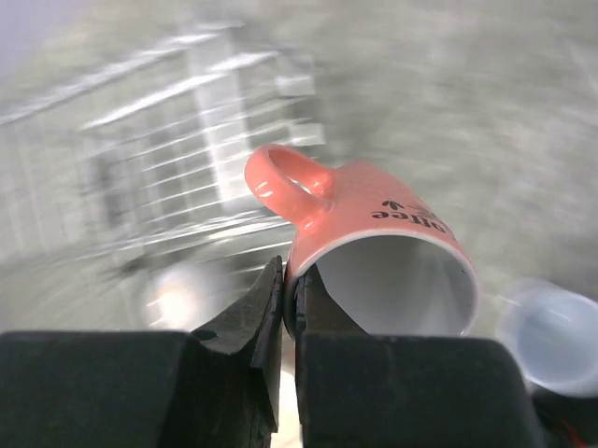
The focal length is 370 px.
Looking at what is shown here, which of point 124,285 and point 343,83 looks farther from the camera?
point 124,285

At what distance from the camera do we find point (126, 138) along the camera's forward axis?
0.602 metres

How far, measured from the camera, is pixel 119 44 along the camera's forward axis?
23.43 inches

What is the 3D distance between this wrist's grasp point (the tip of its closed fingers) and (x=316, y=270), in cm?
2.6

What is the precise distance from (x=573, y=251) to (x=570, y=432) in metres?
0.184

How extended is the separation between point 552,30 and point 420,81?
5.37 inches

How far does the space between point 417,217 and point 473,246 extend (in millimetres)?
331

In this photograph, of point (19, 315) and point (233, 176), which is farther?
point (19, 315)

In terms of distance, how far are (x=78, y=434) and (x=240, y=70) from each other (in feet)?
1.775

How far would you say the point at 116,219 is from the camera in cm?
62.3

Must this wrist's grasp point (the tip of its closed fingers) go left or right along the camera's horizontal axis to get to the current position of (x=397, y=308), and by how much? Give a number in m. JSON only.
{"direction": "right", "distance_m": 0.047}

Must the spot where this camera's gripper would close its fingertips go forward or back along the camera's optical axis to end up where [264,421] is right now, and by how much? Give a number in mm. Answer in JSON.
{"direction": "back", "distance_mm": 79}

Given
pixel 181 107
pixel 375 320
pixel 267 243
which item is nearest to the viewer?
pixel 375 320

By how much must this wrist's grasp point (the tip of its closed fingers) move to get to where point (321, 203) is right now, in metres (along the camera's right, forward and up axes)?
(0.011, -0.011, 0.025)

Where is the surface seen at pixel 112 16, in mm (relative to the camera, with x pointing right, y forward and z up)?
(-319, 598, 339)

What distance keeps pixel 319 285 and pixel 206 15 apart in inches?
21.51

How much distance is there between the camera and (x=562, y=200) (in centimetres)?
38.2

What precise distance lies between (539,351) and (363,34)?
0.390m

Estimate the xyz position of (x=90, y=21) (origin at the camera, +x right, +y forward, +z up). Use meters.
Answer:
(-0.367, 0.617, 0.340)

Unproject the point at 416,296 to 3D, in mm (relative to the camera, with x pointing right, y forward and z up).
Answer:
(49, 164, -33)

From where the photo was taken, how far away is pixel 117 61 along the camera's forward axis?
599 mm

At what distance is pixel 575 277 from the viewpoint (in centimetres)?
38.3

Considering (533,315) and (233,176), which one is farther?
(233,176)

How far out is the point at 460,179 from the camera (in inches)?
16.45

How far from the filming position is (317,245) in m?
0.120

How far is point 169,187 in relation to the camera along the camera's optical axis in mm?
574

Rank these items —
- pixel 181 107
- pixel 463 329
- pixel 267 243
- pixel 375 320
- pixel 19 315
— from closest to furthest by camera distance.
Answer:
pixel 463 329 < pixel 375 320 < pixel 267 243 < pixel 181 107 < pixel 19 315
